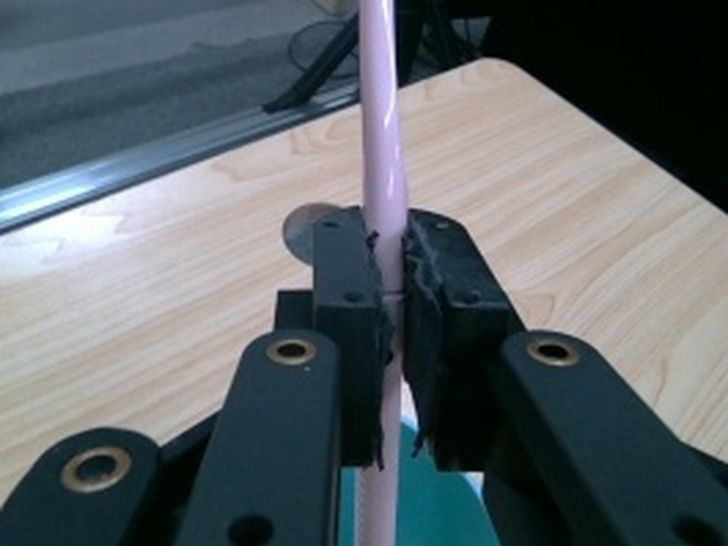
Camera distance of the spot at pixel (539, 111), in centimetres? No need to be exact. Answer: 46 cm
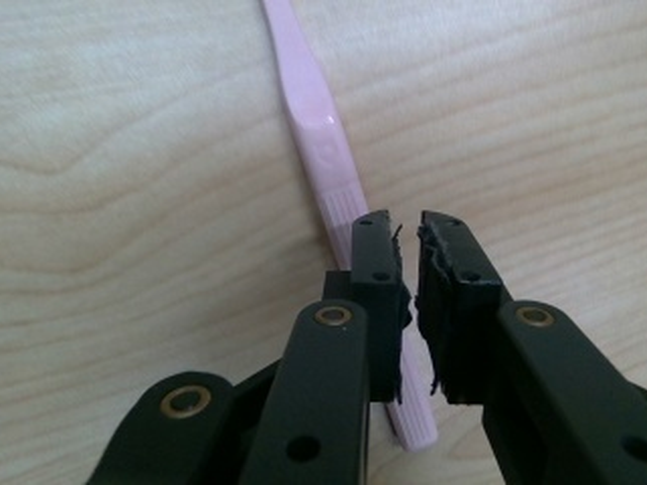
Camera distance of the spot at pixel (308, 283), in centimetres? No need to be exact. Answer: 12 cm
